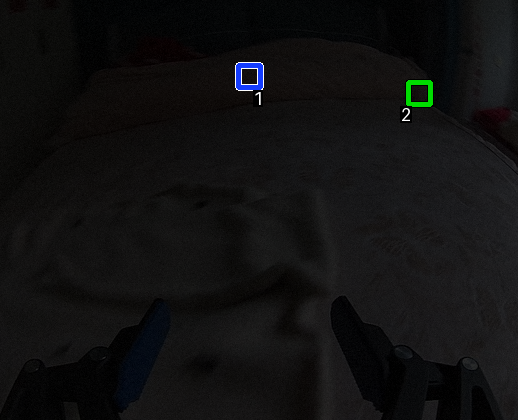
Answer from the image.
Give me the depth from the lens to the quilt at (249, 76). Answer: around 848 millimetres
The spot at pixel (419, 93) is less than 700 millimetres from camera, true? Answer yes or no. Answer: no
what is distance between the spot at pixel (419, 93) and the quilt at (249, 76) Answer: around 897 millimetres
